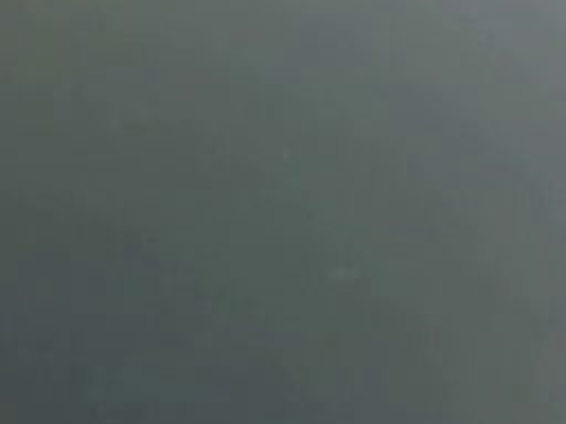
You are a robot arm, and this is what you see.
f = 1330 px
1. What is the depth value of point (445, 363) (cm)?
I'd estimate 28.4 cm.
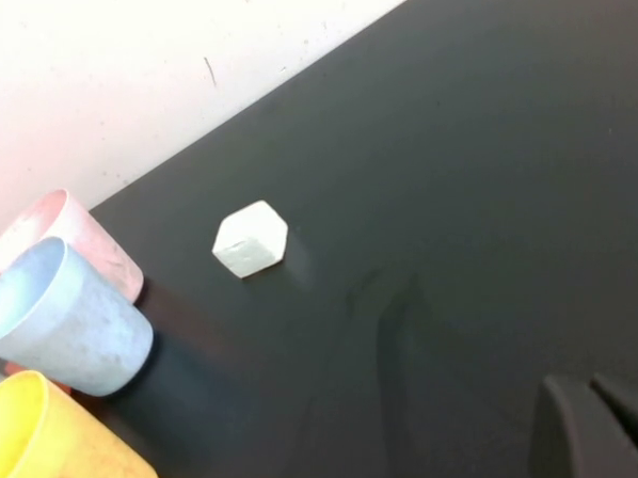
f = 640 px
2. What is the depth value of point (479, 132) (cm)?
I'd estimate 36.7 cm.
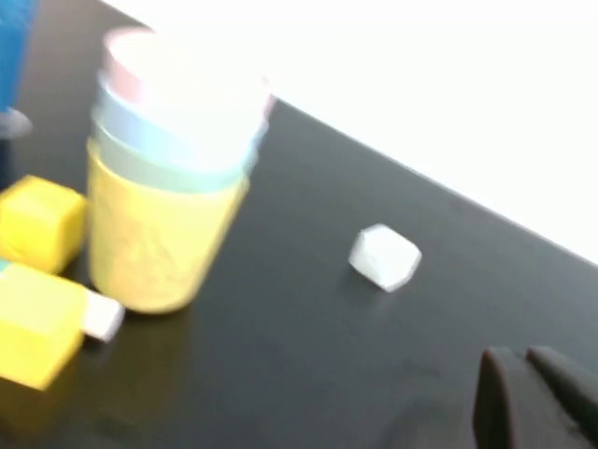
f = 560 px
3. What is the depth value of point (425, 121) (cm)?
I'd estimate 58.0 cm.
